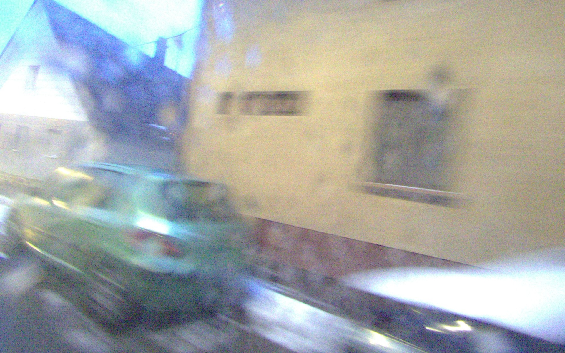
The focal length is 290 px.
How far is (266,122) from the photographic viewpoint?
5.58 m

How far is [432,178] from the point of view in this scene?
4437mm

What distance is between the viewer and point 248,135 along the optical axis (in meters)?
5.77

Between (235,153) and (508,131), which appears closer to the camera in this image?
(508,131)

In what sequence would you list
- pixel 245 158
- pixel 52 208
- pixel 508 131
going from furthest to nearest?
1. pixel 245 158
2. pixel 508 131
3. pixel 52 208

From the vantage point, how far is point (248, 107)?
5882mm

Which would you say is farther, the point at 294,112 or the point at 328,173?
the point at 294,112

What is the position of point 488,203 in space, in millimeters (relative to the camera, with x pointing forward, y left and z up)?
(3918, -2756, -242)

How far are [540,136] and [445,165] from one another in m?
1.12

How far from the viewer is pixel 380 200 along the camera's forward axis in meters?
4.56

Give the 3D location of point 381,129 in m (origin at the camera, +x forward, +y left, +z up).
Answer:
(4.80, -1.62, 0.87)

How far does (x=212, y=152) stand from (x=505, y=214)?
5.14 m

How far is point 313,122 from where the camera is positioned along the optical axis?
5154mm

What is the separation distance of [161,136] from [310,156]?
9379mm

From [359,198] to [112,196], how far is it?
3537 millimetres

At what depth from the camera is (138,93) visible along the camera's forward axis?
12951 millimetres

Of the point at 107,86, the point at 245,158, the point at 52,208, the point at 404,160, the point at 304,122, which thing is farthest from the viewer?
the point at 107,86

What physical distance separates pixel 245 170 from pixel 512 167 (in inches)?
167

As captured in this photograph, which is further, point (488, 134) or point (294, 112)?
point (294, 112)

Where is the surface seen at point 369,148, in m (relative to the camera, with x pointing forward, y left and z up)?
(4.69, -1.38, 0.55)

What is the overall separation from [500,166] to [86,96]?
38.8 ft

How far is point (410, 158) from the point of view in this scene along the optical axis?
4.56m

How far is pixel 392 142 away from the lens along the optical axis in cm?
473
